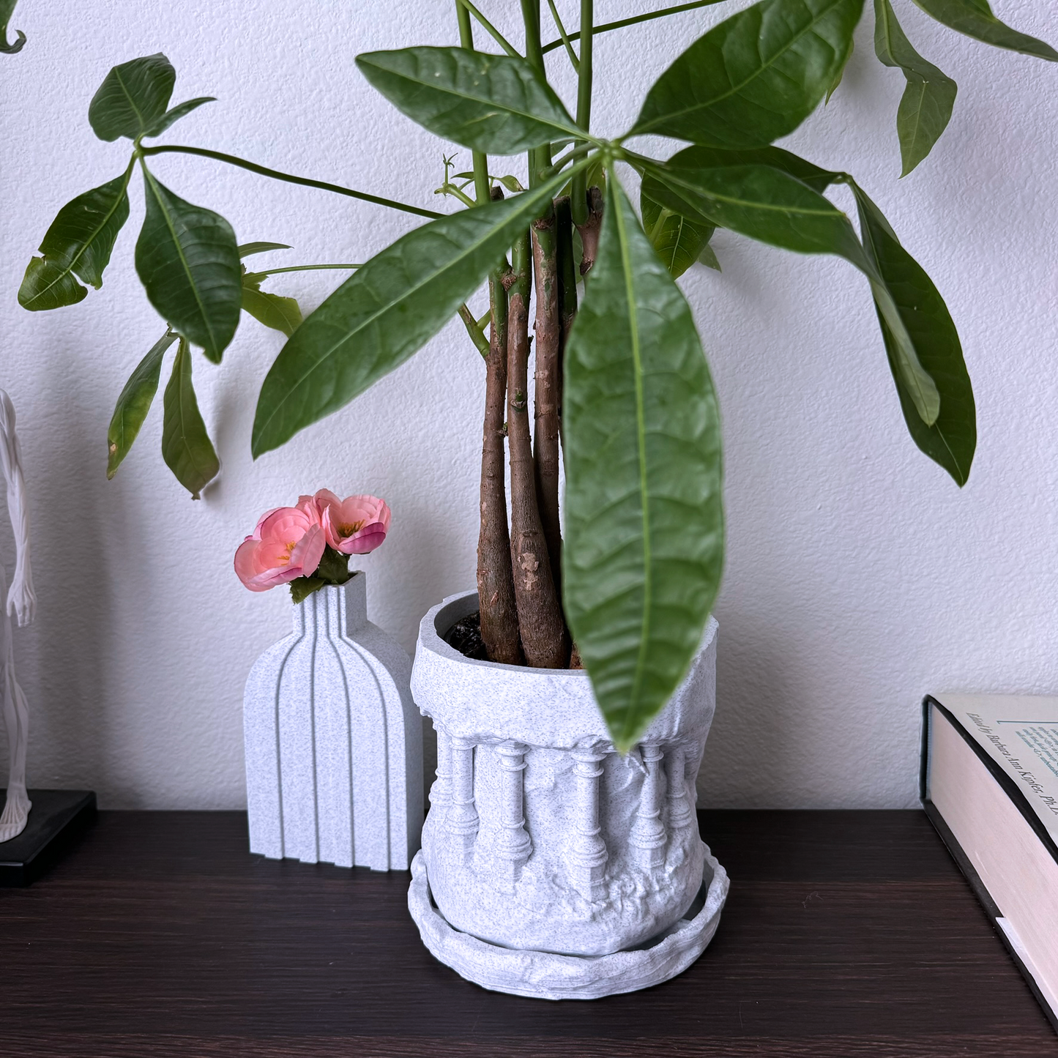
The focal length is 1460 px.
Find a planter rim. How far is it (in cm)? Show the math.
Location: (534, 692)
Opposite edges: (411, 675), (710, 717)
Apparent size = √((710 − 411)² + (717 − 675)²) = 302 px
True size ≈ 12.9 cm
Depth = focal length × true size / apparent size = 1460 × 12.9 / 302 = 62.4 cm
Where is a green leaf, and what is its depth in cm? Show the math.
Location: (638, 477)
Opposite edges: (613, 177), (638, 735)
Apparent size = √((638 − 613)² + (735 − 177)²) = 559 px
True size ≈ 17.8 cm
Depth = focal length × true size / apparent size = 1460 × 17.8 / 559 = 46.5 cm
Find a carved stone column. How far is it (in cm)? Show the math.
Location: (589, 826)
Opposite edges: (586, 748), (589, 899)
Apparent size = √((589 − 586)² + (899 − 748)²) = 151 px
True size ≈ 6.6 cm
Depth = focal length × true size / apparent size = 1460 × 6.6 / 151 = 63.8 cm
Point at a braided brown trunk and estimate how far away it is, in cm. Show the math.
Location: (523, 491)
Opposite edges: (516, 244), (542, 665)
Apparent size = √((542 − 516)² + (665 − 244)²) = 422 px
True size ≈ 18.8 cm
Depth = focal length × true size / apparent size = 1460 × 18.8 / 422 = 65.0 cm
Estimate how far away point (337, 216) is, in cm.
75.4
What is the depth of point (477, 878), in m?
0.646
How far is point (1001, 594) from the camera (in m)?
0.790
